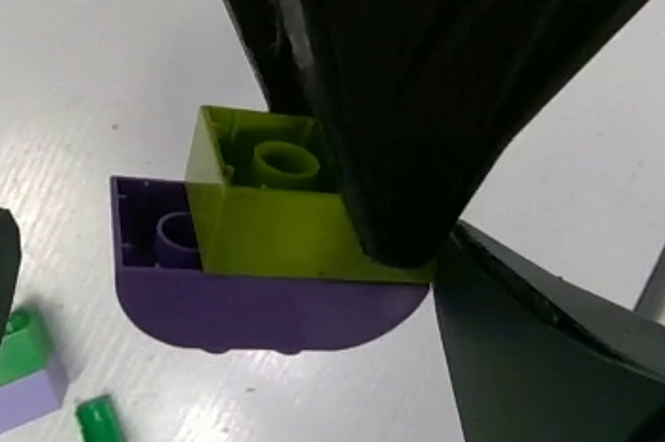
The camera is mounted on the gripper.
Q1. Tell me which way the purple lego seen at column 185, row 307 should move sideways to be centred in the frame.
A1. right

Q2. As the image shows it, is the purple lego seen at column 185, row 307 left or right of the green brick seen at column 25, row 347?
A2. right

